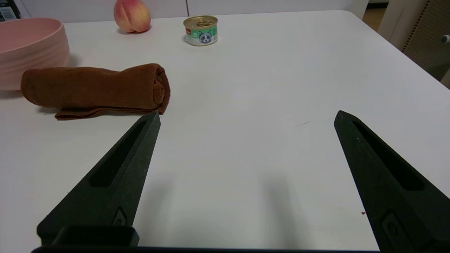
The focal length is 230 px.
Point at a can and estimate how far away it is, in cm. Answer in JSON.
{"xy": [200, 30], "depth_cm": 42.6}
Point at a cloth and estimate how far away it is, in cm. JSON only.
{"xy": [95, 89], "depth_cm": 27.1}
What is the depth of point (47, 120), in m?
0.30
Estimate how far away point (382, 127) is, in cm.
26.2
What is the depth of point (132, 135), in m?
0.10
